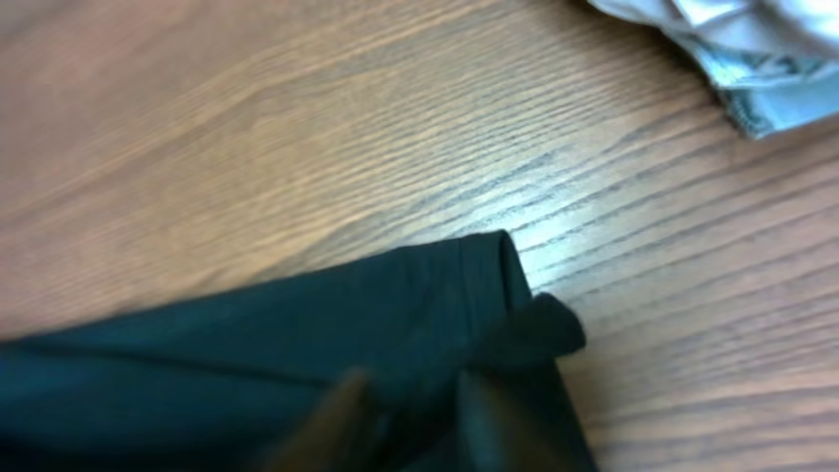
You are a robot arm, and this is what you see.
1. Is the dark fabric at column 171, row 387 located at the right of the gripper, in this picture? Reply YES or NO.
NO
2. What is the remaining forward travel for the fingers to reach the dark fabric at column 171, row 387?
11.1cm from the fingertips.
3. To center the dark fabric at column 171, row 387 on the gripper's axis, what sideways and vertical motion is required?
You'd move 14.1cm left and 10.9cm down.
